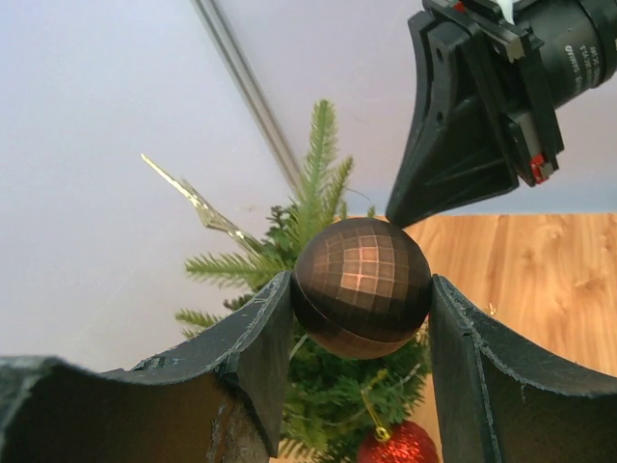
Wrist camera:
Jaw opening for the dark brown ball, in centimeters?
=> 4.3
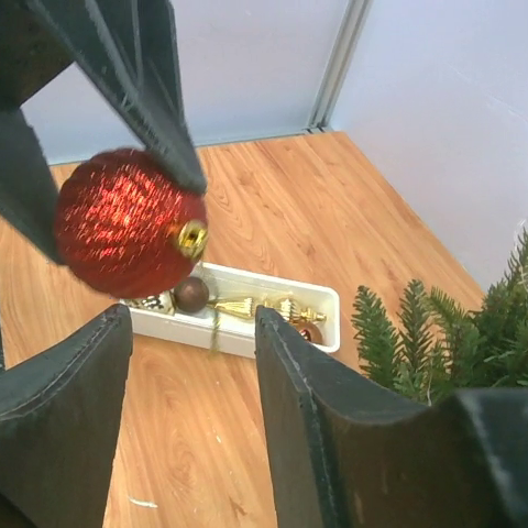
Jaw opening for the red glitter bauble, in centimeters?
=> 5.5
